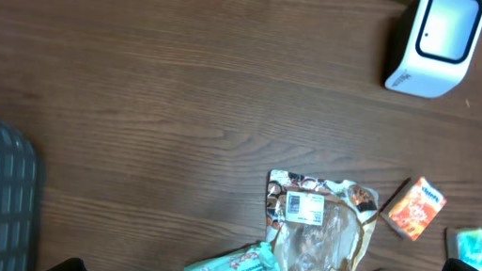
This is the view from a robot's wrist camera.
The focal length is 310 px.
Prompt: How far should the jaws open to grab the small orange box? A rough figure will do.
Response: 8 centimeters

Prompt: From the camera, how far is the white boxy barcode scanner? A rough figure will do.
Response: 39 centimeters

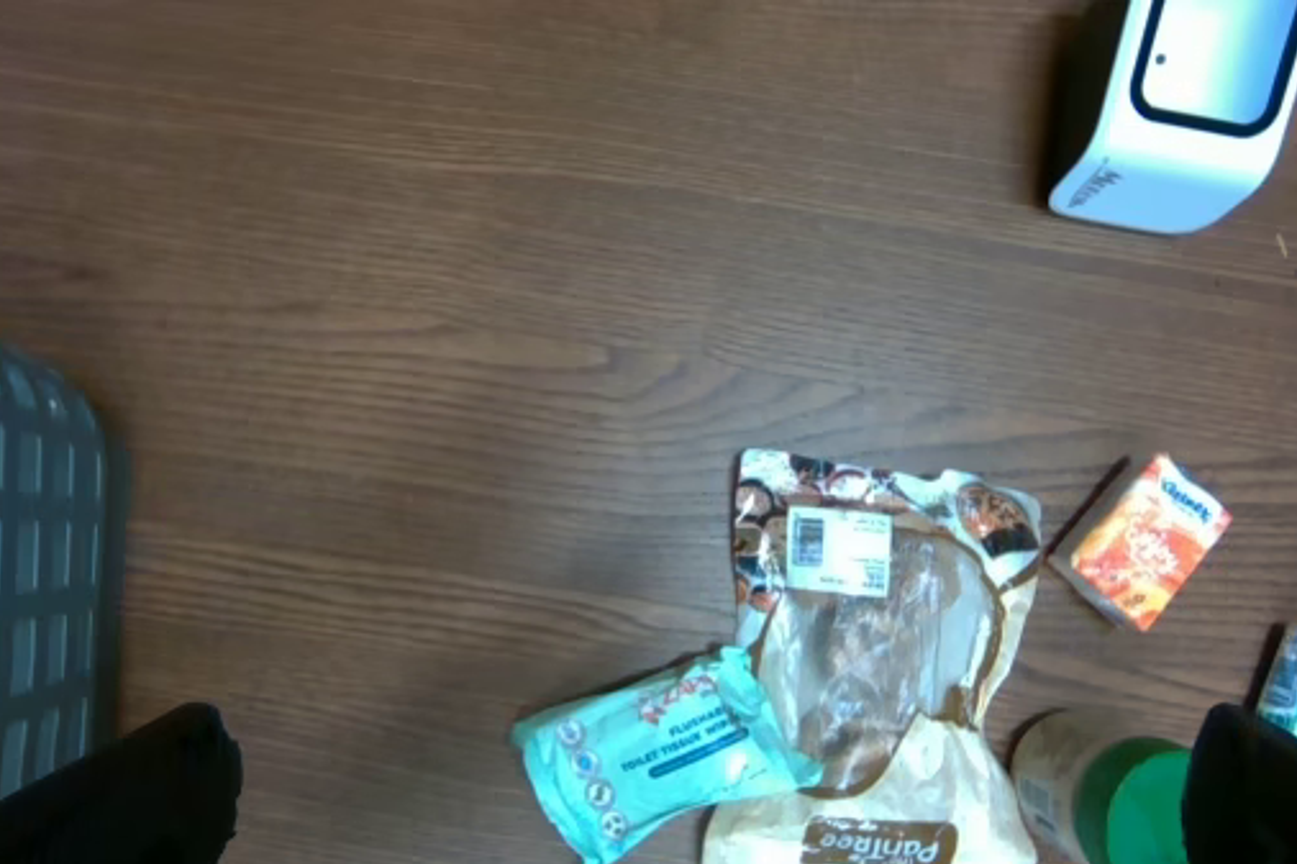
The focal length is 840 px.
Prompt: From the camera, how far is the small orange box? A rough figure will do.
Response: 40 centimeters

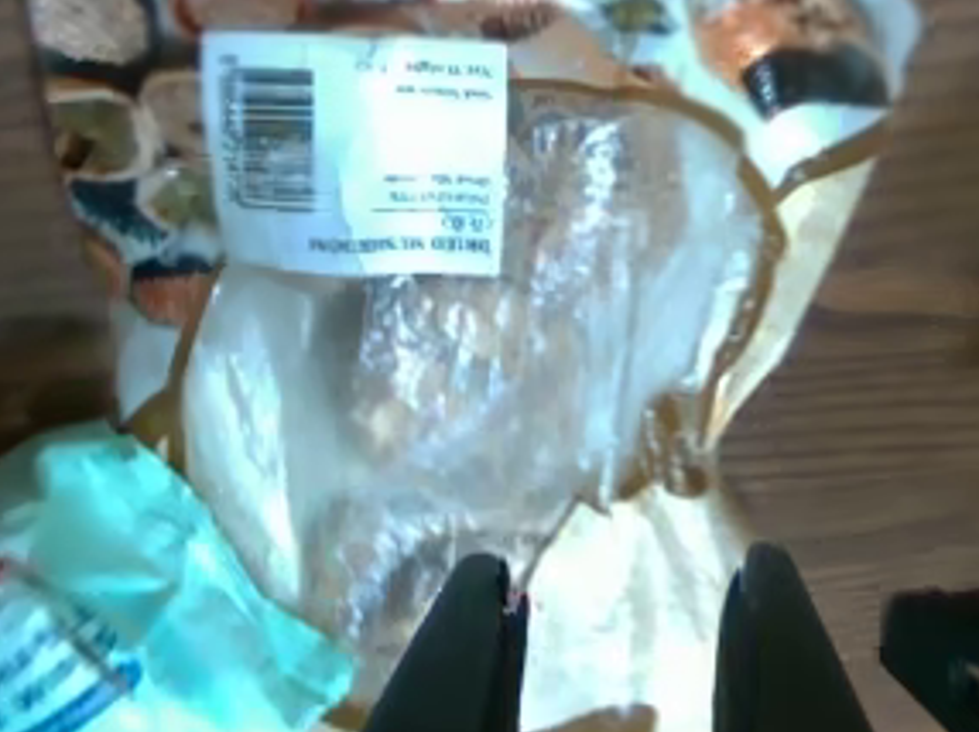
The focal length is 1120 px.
Prompt: From the camera, how far is the white barcode label located at column 357, row 121? A rough figure will do.
Response: 19 centimeters

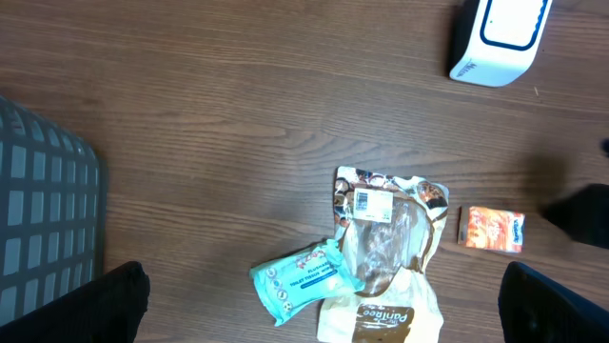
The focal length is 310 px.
Prompt: From the camera, how far is the white boxy barcode scanner? A rough figure will do.
Response: 38 centimeters

